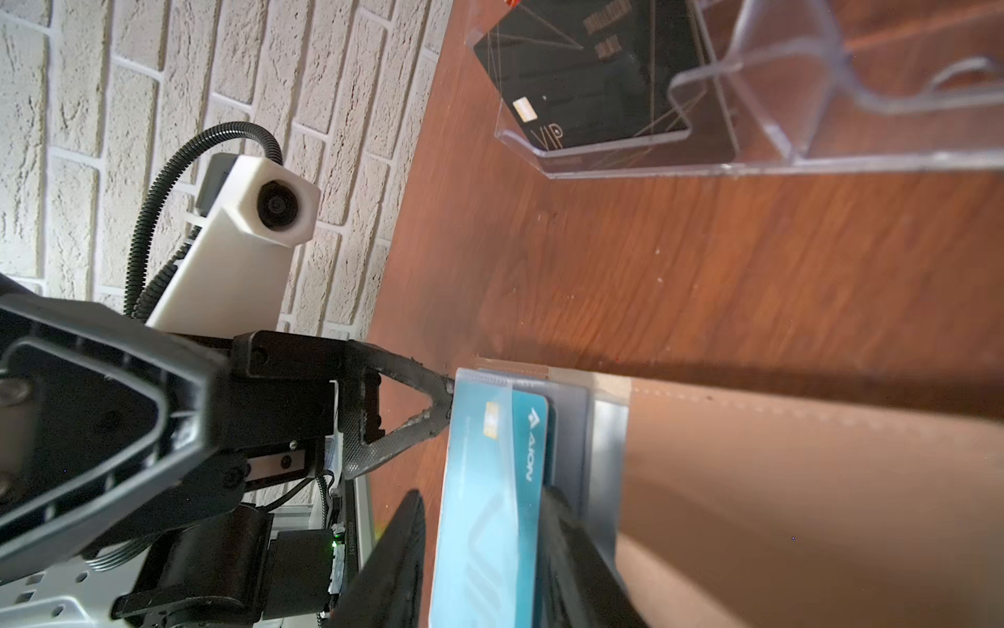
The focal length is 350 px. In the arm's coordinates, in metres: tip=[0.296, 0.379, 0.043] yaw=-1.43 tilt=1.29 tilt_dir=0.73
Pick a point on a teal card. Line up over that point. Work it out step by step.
Teal card: at (489, 490)
Spot straight below the gripper: (523, 505)
Offset right in the image ≈ -0.016 m
Offset up in the image ≈ 0.004 m
Image right, in the arm's axes = (cos(yaw), sin(yaw)) = (cos(-1.43), sin(-1.43)) = (0.140, -0.990)
Image up, in the arm's axes = (-sin(yaw), cos(yaw)) = (0.990, 0.140)
Move = offset right * image right + offset up * image up = -0.016 * (0.140, -0.990) + 0.004 * (0.990, 0.140) = (0.002, 0.016) m
Target = tip + move = (0.296, 0.379) + (0.002, 0.016) = (0.298, 0.395) m
Distance to move = sqrt(0.002^2 + 0.016^2) = 0.016 m
Already lined up (within 0.02 m)? 0.016 < 0.02, so yes
